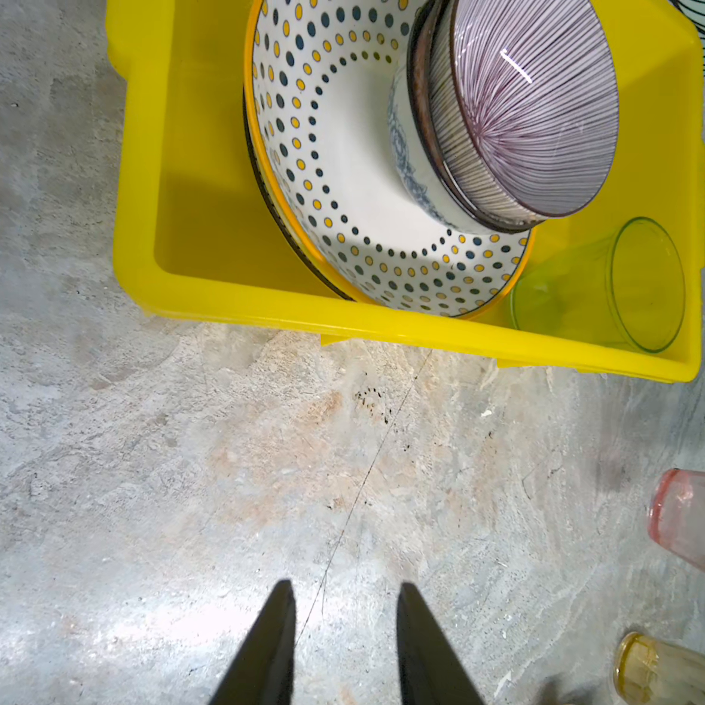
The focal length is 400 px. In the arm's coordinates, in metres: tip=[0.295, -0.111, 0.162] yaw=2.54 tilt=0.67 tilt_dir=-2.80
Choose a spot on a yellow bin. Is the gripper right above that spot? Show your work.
Yellow bin: pixel (238, 287)
Going straight down, the gripper lands at: (225, 479)
Error right in the picture ≈ -0.013 m (measured in the arm's xy plane; from this camera angle, the point appears right of the landing spot)
Error up in the picture ≈ 0.081 m
Picture right, in the arm's axes = (cos(yaw), sin(yaw)) = (cos(2.54), sin(2.54)) = (-0.824, 0.566)
Picture up, in the arm's axes = (-sin(yaw), cos(yaw)) = (-0.566, -0.824)
Move = error right * picture right + error up * picture up = -0.013 * (-0.824, 0.566) + 0.081 * (-0.566, -0.824) = (-0.035, -0.074) m
New position = tip + move = (0.295, -0.111) + (-0.035, -0.074) = (0.260, -0.185) m
Length of the move = sqrt((-0.035)^2 + (-0.074)^2) = 0.082 m
Lined up (within 0.02 m)? 0.082 >= 0.02, so no
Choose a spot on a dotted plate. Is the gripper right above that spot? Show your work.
Dotted plate: pixel (330, 48)
Going straight down, the gripper lands at: (225, 479)
Error right in the picture ≈ 0.048 m
Error up in the picture ≈ 0.230 m
Picture right, in the arm's axes = (cos(yaw), sin(yaw)) = (cos(2.54), sin(2.54)) = (-0.824, 0.566)
Picture up, in the arm's axes = (-sin(yaw), cos(yaw)) = (-0.566, -0.824)
Move = error right * picture right + error up * picture up = 0.048 * (-0.824, 0.566) + 0.230 * (-0.566, -0.824) = (-0.170, -0.162) m
New position = tip + move = (0.295, -0.111) + (-0.170, -0.162) = (0.125, -0.273) m
Length of the move = sqrt((-0.170)^2 + (-0.162)^2) = 0.235 m
Lined up (within 0.02 m)? 0.235 >= 0.02, so no
